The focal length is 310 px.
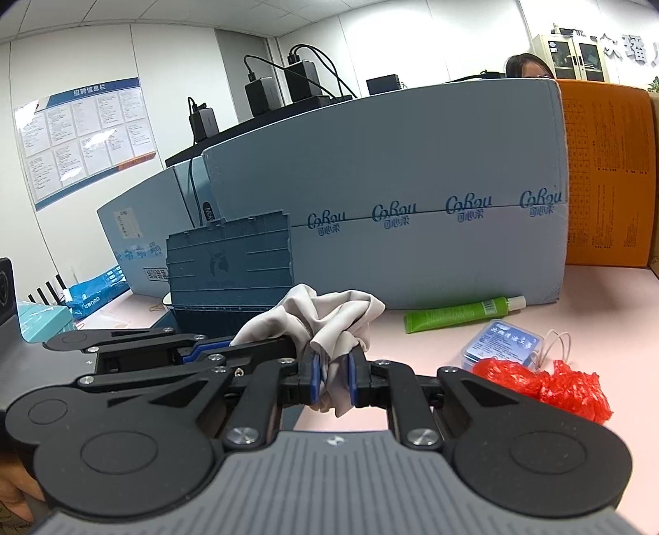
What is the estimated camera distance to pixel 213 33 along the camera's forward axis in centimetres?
251.7

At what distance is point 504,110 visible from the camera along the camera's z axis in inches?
9.87

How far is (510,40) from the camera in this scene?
2.402 m

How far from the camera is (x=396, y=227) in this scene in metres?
0.359

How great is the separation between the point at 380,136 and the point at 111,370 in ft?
1.069

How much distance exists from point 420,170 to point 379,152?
0.166ft

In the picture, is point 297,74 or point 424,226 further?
point 297,74

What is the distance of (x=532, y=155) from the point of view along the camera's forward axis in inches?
10.30

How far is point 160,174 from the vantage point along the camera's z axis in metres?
0.454

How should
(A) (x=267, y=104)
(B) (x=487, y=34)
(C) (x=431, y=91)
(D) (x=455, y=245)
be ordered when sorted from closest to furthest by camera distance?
1. (C) (x=431, y=91)
2. (D) (x=455, y=245)
3. (A) (x=267, y=104)
4. (B) (x=487, y=34)

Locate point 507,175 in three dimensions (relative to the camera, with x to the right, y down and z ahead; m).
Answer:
(0.189, -0.107, 0.283)

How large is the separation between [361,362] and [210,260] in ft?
0.970

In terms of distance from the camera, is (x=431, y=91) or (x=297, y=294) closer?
(x=297, y=294)

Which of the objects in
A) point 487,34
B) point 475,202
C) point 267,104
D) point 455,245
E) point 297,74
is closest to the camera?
point 475,202

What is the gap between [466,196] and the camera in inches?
12.28

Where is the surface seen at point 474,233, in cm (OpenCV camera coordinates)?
(16.4, -4.6, 32.9)

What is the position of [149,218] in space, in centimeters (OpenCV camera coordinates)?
(-37.9, -11.2, 54.2)

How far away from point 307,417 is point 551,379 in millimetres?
237

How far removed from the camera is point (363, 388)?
9.3 centimetres

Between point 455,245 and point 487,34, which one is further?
point 487,34

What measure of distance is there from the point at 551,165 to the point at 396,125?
18.0 cm

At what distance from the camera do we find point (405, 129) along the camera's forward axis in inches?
11.83

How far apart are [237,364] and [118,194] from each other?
8.099 feet
